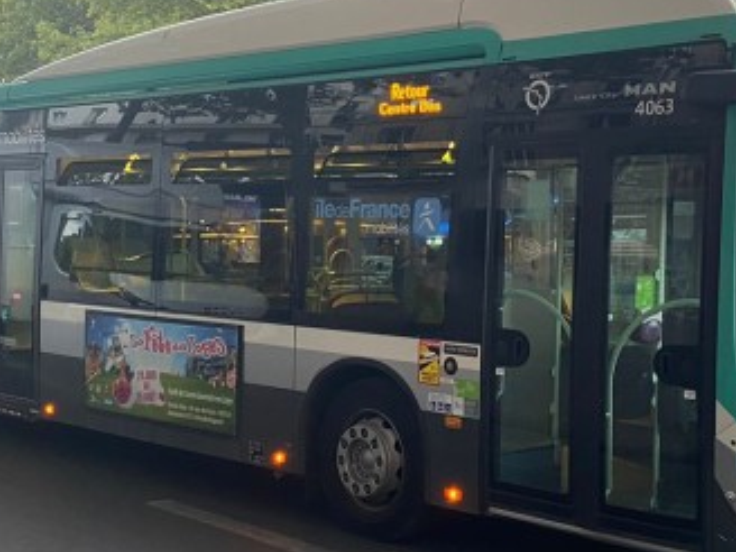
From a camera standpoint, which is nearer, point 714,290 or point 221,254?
point 714,290

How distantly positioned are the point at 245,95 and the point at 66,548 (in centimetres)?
317

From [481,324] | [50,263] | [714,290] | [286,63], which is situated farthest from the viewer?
[50,263]

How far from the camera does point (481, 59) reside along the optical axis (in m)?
6.77

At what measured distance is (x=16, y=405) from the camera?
398 inches

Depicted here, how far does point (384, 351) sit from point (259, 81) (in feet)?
7.11

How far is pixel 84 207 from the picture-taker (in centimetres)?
948

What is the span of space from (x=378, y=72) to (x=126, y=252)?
2.76 metres

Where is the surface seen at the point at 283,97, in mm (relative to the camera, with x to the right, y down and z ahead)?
(-550, -1169, 7903)

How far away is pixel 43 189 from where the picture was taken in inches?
394

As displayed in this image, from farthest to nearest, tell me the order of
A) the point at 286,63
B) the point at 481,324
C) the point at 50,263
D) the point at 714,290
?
1. the point at 50,263
2. the point at 286,63
3. the point at 481,324
4. the point at 714,290

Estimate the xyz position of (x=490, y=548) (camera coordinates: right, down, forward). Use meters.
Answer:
(0.74, 1.65, 7.22)

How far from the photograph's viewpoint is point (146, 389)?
8795 millimetres

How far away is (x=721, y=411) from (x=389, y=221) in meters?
2.41

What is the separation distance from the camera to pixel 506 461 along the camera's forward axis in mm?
6591

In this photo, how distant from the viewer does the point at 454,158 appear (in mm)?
6858

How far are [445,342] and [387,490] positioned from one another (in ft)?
3.42

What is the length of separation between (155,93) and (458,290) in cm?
331

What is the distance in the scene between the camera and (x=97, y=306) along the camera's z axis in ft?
30.5

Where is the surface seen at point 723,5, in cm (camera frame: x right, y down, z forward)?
(169, -129, 569)

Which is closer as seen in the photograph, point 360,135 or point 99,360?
point 360,135

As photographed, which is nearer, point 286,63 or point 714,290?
point 714,290

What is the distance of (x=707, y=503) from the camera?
5.64 metres
